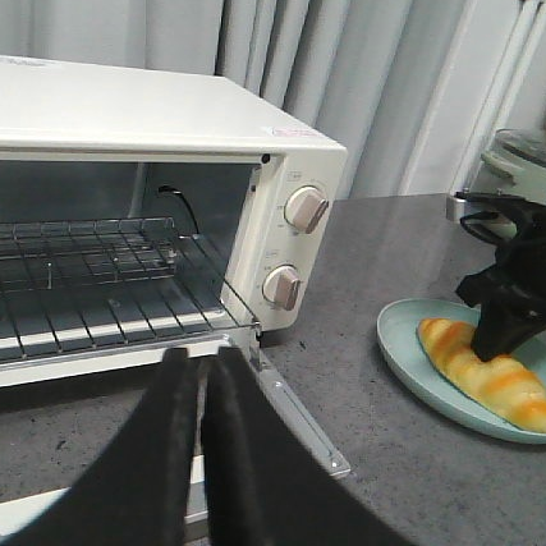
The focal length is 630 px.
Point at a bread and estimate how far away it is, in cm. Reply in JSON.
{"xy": [501, 385], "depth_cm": 54.8}
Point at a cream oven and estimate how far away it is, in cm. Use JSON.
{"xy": [49, 220], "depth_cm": 62.9}
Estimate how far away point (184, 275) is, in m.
0.61
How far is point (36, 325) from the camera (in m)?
0.48
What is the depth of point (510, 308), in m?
0.54
